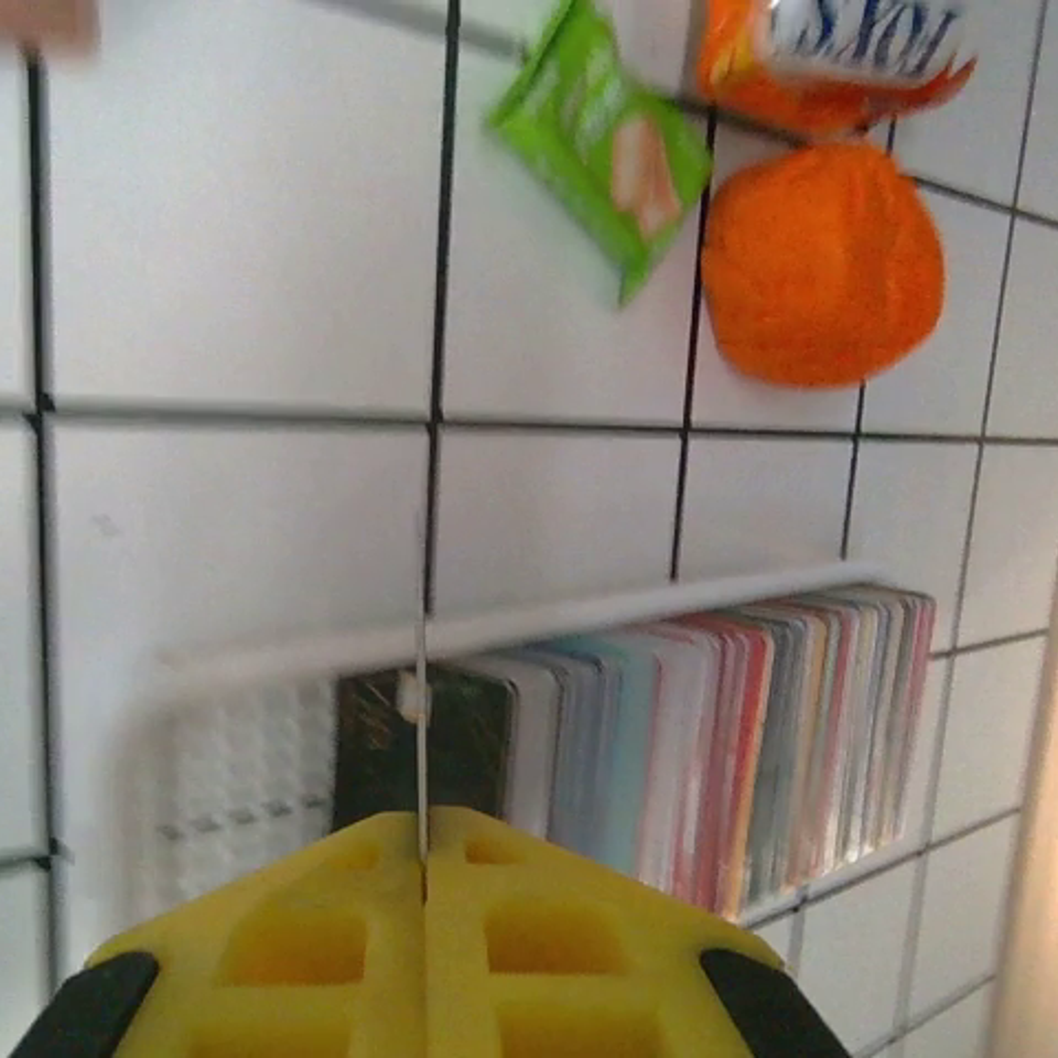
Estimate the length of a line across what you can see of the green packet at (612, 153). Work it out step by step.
True span ≈ 6.5 cm
Opposite edges: (530, 50), (676, 233)
Span in the image = √((676 - 530)² + (233 - 50)²) = 234 px
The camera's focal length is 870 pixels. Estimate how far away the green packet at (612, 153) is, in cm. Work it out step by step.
Distance from the camera = focal length × true span / span in the image = 870 × 6.5 / 234 = 24.2 cm
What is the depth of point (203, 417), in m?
0.200
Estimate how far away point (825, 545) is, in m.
0.338
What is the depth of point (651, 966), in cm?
6.0
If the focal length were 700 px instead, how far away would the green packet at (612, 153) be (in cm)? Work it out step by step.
Distance from the camera = focal length × true span / span in the image = 700 × 6.5 / 234 = 19.4 cm
